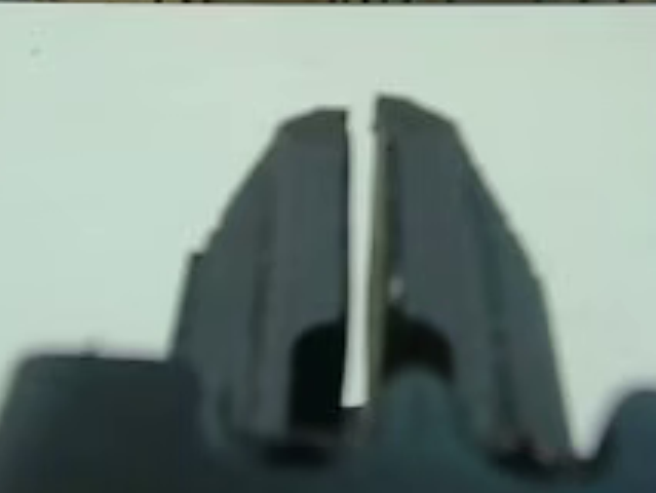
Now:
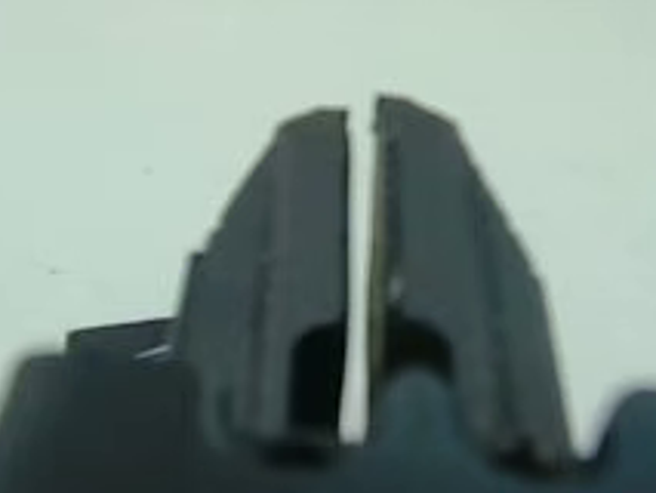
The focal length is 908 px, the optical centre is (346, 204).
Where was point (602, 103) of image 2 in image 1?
out of view
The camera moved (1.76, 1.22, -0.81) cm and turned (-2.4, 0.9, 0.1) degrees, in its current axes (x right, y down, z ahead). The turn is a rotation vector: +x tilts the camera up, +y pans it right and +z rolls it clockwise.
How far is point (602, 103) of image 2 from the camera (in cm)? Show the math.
In image 1: out of view, so can't triangulate
Depth ≈ 40.7 cm
